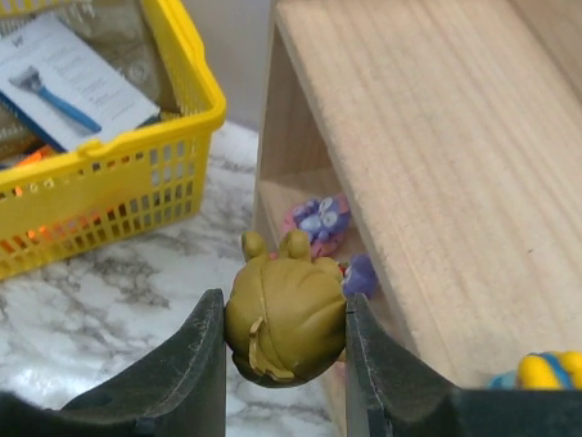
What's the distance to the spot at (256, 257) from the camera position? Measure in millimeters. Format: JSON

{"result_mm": 149}

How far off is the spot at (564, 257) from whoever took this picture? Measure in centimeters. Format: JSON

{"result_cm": 27.4}

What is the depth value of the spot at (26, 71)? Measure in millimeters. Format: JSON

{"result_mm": 596}

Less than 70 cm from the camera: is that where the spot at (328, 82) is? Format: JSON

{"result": true}

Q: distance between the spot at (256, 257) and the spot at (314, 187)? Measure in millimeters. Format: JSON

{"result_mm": 400}

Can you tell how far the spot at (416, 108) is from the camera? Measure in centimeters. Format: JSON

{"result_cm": 32.1}

